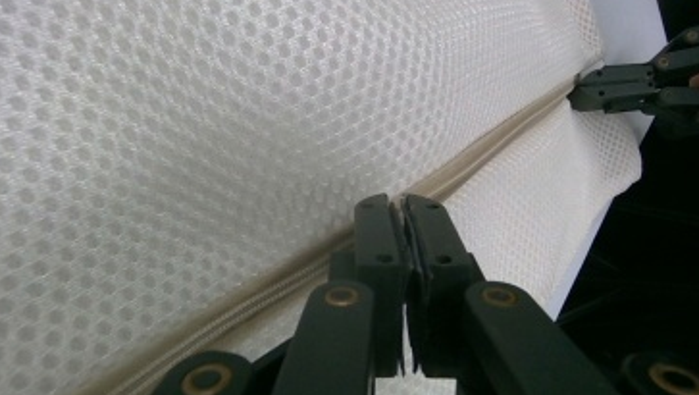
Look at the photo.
### For this image, determine the depth of the spot at pixel (353, 182). Roughly is fine.
0.13 m

### is the spot at pixel (303, 164) further away than 0.08 m from cam
(Y/N)
Y

### distance from the spot at pixel (27, 316) to the spot at pixel (197, 105)? Roughly is fine.
0.06 m

### How far do you reckon the spot at pixel (324, 99) is from the spot at pixel (370, 29)? Roughly is fine.
0.03 m

### How far is the spot at pixel (649, 390) from where the picture was taken? Roughly is fine.
0.05 m

### What's the camera's distance to the spot at pixel (27, 316)? Roughly is fine.
0.09 m

### the depth at the spot at pixel (324, 99)? Roughly is fine.
0.14 m

